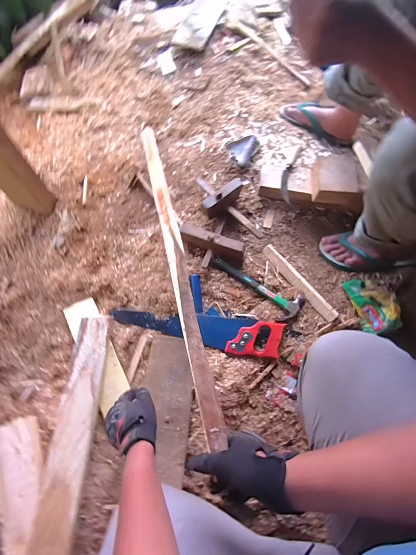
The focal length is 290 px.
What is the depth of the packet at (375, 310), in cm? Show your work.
Opposite edges: (357, 278), (383, 334)
True size ≈ 16.1 cm
Apparent size = √((383 − 357)² + (334 − 278)²) = 62 px
Distance from the camera = focal length × true size ÷ apparent size = 290 × 16.1 ÷ 62 = 75.3 cm
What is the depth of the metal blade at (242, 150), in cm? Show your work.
Opposite edges: (228, 155), (259, 143)
True size ≈ 10.6 cm
Apparent size = √((259 − 228)² + (155 − 143)²) = 33 px
Distance from the camera = focal length × true size ÷ apparent size = 290 × 10.6 ÷ 33 = 93.2 cm
